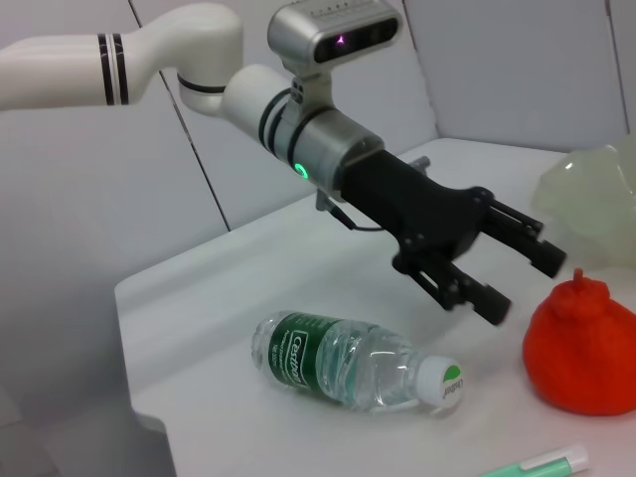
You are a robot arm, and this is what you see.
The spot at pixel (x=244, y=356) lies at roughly 574mm from the camera.
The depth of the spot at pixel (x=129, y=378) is 613mm.
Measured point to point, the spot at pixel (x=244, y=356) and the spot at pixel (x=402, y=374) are 218mm apart.
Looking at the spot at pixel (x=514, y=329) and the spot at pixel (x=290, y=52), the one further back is the spot at pixel (x=514, y=329).
